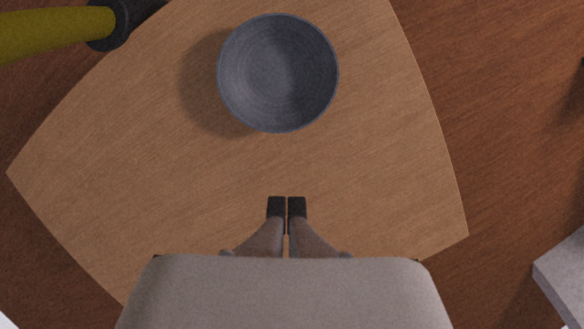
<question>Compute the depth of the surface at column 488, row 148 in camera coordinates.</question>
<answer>1.400 m</answer>
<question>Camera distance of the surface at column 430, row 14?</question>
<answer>1.121 m</answer>
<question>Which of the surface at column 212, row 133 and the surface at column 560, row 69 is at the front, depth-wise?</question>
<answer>The surface at column 212, row 133</answer>
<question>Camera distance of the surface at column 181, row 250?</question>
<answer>0.545 m</answer>
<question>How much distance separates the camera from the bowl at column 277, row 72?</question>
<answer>0.404 m</answer>
